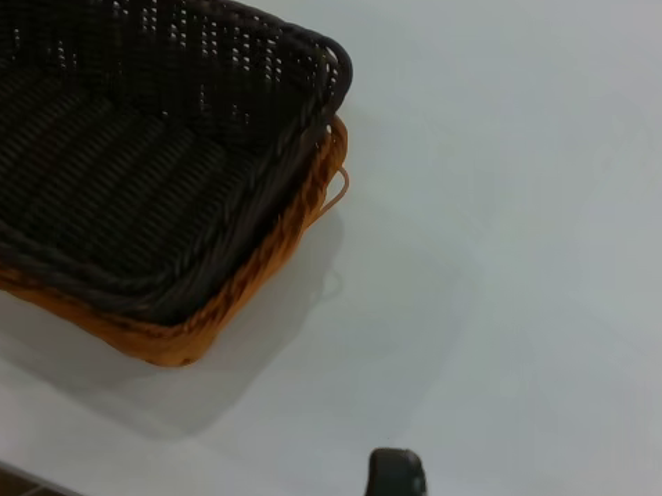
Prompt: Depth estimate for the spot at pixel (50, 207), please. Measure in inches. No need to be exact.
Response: 20

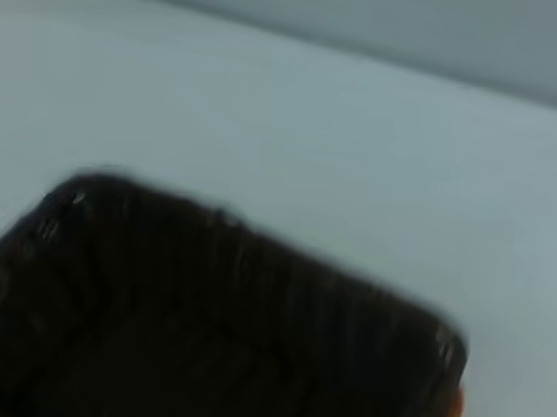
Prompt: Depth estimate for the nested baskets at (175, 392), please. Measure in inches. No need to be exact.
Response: 25

